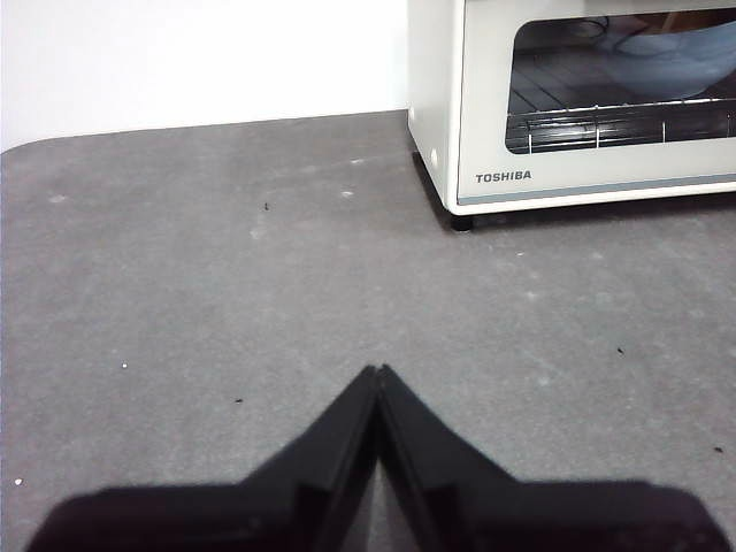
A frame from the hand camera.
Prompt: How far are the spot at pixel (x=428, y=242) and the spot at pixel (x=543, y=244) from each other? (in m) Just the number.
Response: 0.088

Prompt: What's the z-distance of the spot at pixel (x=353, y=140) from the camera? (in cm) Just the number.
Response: 61.2

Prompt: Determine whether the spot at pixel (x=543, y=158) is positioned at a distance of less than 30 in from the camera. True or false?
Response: true

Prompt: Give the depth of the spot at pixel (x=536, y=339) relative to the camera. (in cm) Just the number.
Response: 31.1

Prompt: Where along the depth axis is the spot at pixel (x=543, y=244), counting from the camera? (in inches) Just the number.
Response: 15.8

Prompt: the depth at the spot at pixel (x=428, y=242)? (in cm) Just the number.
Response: 41.3

